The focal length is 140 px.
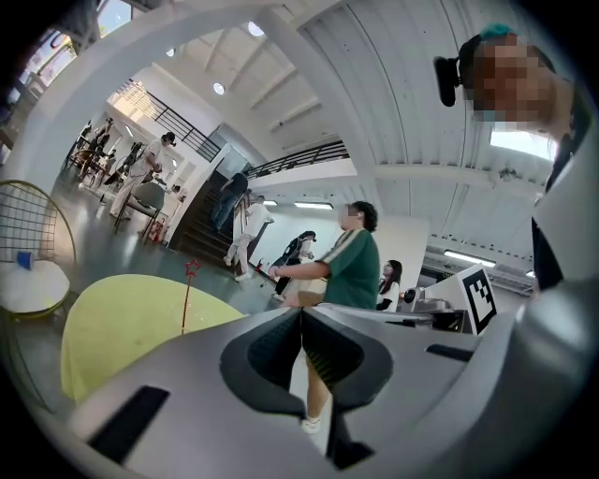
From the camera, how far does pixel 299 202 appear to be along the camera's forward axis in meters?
3.555

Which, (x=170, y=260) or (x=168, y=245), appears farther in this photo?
(x=168, y=245)

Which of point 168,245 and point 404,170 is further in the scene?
point 168,245

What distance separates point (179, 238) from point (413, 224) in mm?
4159

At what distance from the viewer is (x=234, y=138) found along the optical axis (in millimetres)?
5768

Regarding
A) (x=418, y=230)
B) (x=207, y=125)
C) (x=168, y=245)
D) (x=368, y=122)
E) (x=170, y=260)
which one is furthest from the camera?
(x=207, y=125)

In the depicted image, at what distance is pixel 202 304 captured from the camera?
48.0cm

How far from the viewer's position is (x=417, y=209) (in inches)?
82.72

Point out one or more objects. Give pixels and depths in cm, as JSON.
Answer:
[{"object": "staircase", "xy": [201, 225], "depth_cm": 272.9}]

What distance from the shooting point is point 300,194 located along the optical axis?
3736mm

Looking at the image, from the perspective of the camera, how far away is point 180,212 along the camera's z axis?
1.831m

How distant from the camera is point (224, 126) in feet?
16.721

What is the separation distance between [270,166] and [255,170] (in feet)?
4.075

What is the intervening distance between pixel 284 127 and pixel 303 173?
484.1 centimetres

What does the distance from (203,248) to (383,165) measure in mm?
3431

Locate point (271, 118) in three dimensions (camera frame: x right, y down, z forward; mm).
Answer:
(-1251, -5584, 5290)

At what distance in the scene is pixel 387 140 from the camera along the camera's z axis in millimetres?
1388

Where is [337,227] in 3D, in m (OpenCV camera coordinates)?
(0.909, -0.270, 3.281)
